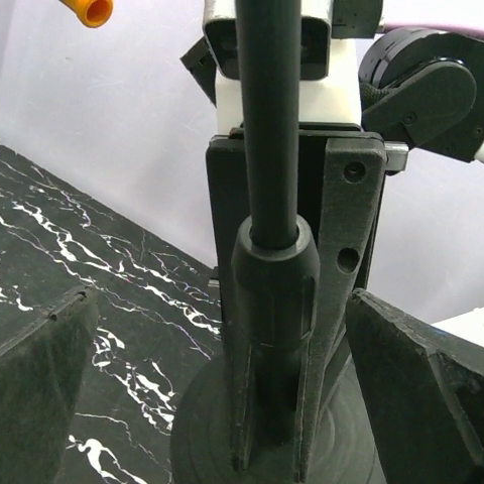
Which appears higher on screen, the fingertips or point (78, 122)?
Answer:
point (78, 122)
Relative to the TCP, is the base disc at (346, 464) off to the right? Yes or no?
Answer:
yes
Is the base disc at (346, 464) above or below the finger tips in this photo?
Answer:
below
